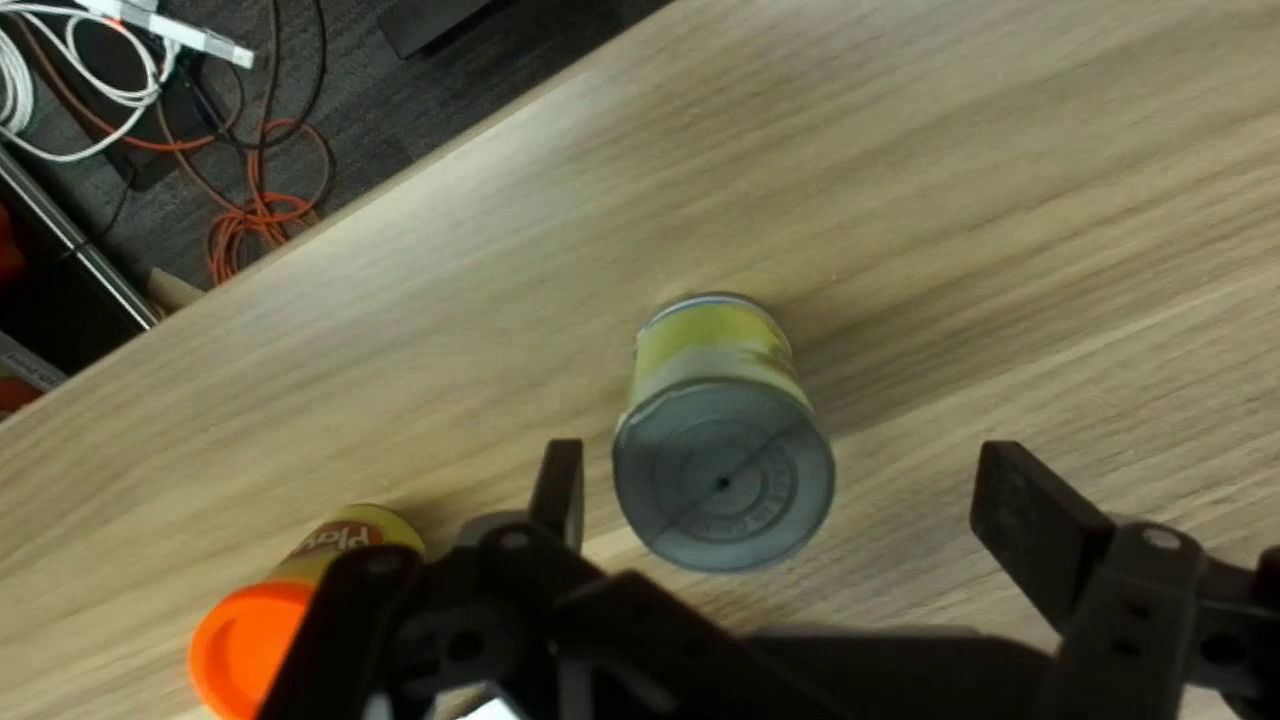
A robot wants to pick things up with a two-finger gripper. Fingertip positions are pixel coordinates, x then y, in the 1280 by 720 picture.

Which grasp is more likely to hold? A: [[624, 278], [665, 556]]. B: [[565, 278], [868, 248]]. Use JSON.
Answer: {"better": "A", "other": "slips"}

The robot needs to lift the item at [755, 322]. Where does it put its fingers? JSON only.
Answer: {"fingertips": [[582, 426], [864, 415]]}

